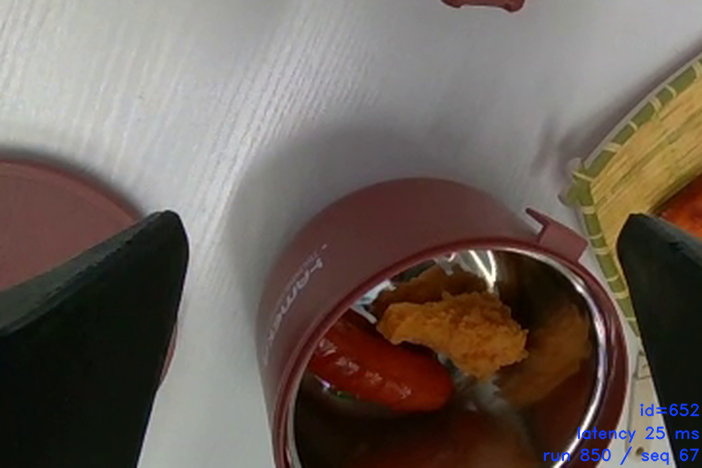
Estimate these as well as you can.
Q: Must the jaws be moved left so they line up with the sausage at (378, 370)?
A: Yes.
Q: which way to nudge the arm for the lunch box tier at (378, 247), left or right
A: left
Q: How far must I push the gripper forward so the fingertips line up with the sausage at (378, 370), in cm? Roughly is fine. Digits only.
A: 6
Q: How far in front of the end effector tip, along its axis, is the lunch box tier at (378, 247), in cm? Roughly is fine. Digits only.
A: 7
